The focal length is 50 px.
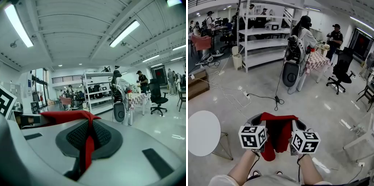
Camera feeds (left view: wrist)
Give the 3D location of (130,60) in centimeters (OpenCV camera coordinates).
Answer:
(271.3, -231.4, 317.1)

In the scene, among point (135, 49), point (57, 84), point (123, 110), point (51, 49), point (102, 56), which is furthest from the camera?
point (57, 84)

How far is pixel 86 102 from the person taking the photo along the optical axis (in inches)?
98.50

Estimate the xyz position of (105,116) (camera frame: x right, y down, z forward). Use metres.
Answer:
(0.475, 0.910, 1.999)

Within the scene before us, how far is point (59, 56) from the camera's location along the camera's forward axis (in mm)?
1899

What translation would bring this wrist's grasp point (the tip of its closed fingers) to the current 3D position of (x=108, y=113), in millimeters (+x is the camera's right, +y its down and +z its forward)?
(656, 824, 2106)

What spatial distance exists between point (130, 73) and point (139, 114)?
454.5 cm

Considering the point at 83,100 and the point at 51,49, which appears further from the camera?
the point at 83,100

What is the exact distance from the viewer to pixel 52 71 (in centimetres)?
533.2

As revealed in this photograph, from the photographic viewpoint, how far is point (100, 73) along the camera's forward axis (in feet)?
7.470

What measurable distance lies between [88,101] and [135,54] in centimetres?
375.7

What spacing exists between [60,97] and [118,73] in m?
3.056

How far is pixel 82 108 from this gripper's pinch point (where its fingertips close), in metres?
2.591

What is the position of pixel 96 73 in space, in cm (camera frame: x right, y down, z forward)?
(13.5, -82.5, 228.5)

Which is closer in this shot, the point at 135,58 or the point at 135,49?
the point at 135,49

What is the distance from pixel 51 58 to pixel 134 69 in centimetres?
618.5

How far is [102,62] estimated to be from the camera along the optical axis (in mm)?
2891

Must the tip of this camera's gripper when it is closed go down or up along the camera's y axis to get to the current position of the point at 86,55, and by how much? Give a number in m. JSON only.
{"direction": "up", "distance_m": 1.870}

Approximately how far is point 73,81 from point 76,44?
16.520ft

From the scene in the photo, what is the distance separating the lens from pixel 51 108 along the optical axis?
3.225 m

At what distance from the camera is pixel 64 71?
19.250 ft

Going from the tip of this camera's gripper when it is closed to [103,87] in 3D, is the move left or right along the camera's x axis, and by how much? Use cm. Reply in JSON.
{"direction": "right", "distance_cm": 47.0}

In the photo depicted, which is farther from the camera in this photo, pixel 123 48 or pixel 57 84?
pixel 57 84

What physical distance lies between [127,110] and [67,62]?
2.886 metres

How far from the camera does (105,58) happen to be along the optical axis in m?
2.816

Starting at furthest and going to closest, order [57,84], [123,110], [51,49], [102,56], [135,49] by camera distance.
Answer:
[57,84], [102,56], [135,49], [51,49], [123,110]

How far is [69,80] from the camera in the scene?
19.911 feet
